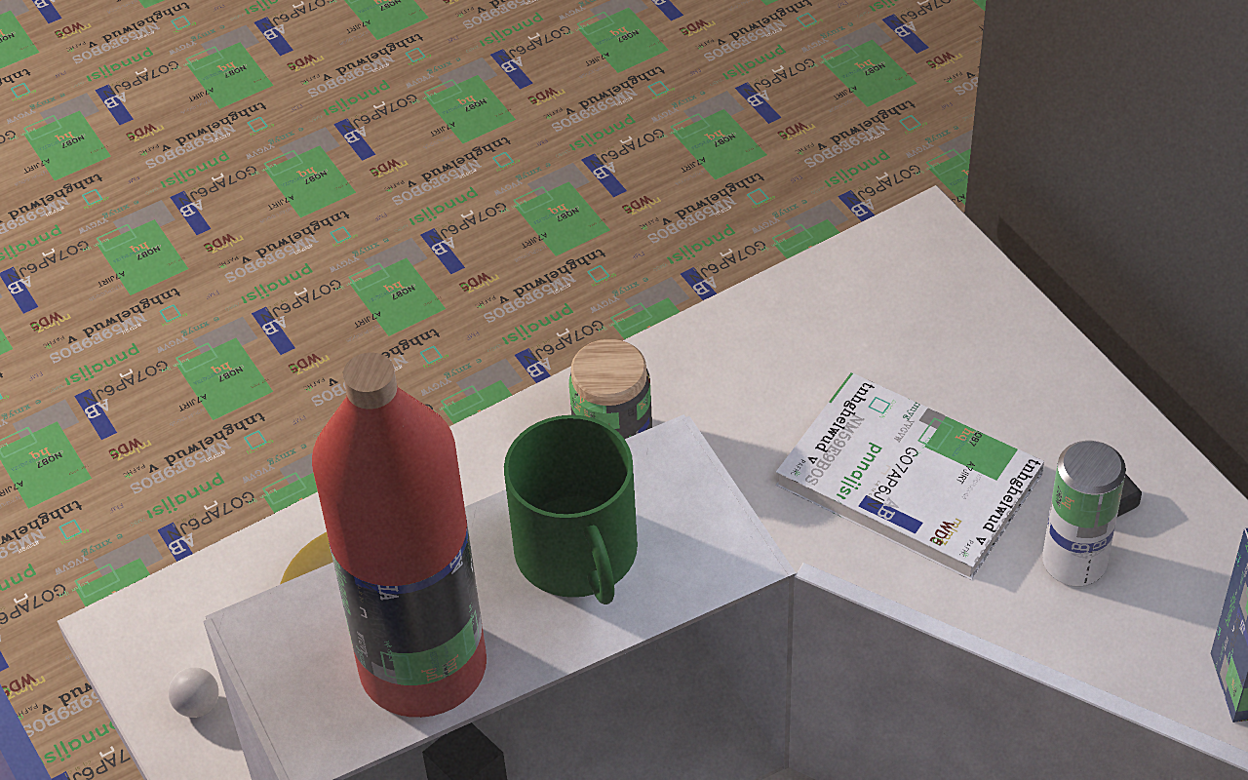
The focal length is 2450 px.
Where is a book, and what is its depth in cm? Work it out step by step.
Pixel: (911, 475)
Edges: (811, 425), (1010, 521)
Size in the image = √((1010 − 811)² + (521 − 425)²) = 221 px
Physical size ≈ 18.9 cm
Distance from the camera = focal length × physical size ÷ size in the image = 2450 × 18.9 ÷ 221 = 209.5 cm
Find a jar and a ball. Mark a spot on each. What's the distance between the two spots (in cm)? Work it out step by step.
Jar: at (612, 386), depth ≈ 203.0 cm
Ball: at (193, 692), depth ≈ 193.5 cm
Gap across the image ≈ 40.9 cm
Depth gap = 203.0 − 193.5 = 9.5 cm
Distance = √(gap across the image² + depth gap²) = √(40.9² + 9.5²) = 42.0 cm
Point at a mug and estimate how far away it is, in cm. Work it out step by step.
Pixel: (571, 483)
Edges: (565, 415), (576, 597)
Size in the image = √((576 − 565)² + (597 − 415)²) = 182 px
Physical size ≈ 12.6 cm
Distance from the camera = focal length × physical size ÷ size in the image = 2450 × 12.6 ÷ 182 = 169.6 cm
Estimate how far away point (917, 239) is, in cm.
225.9
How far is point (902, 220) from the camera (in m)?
2.274
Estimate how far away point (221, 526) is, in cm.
295.2
